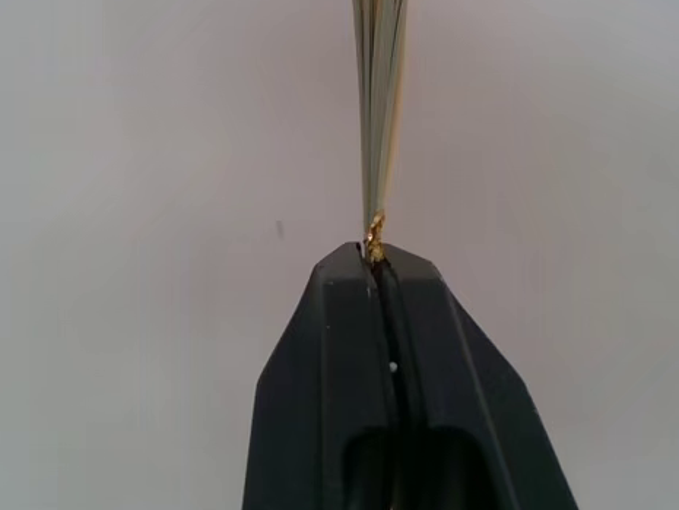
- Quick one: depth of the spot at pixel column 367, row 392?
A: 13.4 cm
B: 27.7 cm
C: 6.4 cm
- C
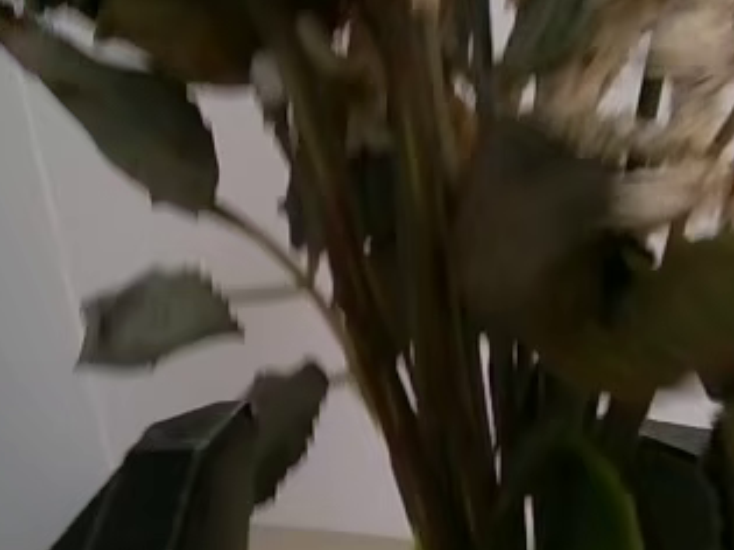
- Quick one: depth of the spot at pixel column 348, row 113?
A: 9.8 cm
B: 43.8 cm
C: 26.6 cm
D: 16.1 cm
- A
